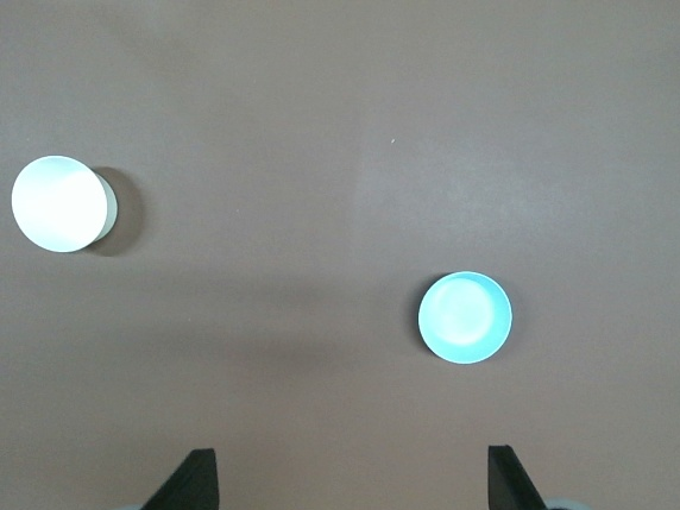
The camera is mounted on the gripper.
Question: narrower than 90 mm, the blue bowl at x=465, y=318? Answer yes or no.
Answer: no

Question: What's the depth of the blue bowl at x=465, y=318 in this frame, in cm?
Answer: 62.6 cm.

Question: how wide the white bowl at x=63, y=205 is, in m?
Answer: My estimate is 0.127 m.

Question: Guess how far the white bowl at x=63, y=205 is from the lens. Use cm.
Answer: Its depth is about 59.7 cm.

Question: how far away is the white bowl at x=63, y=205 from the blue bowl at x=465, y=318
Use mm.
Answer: Straight line: 552 mm.

